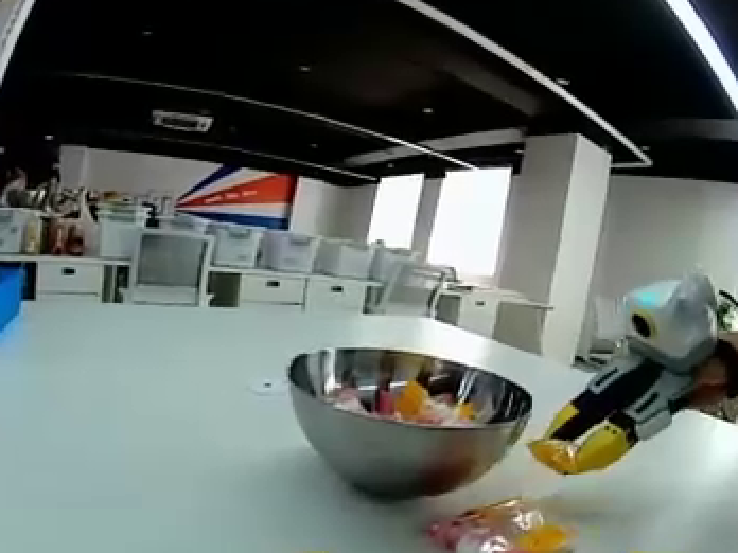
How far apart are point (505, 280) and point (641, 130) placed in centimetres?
221.5

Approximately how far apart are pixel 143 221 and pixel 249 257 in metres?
0.644

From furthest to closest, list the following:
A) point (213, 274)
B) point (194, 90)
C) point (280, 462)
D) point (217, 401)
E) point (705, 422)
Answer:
point (194, 90) > point (213, 274) > point (705, 422) > point (217, 401) > point (280, 462)

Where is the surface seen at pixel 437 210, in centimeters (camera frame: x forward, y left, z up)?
(601.2, -90.9, 90.0)

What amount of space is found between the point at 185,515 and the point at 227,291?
2.284m

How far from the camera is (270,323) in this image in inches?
38.84

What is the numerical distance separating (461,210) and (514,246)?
1.266 m

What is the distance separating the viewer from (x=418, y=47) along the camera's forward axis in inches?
139.17

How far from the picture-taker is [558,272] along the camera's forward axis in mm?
4165

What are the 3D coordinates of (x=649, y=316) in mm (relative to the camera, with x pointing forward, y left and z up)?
(305, -222, -27)

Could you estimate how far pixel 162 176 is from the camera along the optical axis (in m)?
6.957

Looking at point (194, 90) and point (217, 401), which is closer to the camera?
point (217, 401)

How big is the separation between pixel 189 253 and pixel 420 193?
437.1 centimetres

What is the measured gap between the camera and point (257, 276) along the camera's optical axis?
2.457 meters

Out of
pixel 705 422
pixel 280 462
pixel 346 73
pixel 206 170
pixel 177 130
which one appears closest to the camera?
pixel 280 462

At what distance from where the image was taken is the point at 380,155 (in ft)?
21.256

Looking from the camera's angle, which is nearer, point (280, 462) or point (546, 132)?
point (280, 462)

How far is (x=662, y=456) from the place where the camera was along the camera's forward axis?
17.02 inches

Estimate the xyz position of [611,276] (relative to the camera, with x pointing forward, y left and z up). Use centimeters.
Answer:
(462.3, -276.8, 6.4)

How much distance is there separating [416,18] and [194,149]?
5084 millimetres

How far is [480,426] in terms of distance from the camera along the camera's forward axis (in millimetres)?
260

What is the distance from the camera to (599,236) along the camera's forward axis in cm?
440.8

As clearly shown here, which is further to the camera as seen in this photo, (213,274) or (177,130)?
(177,130)
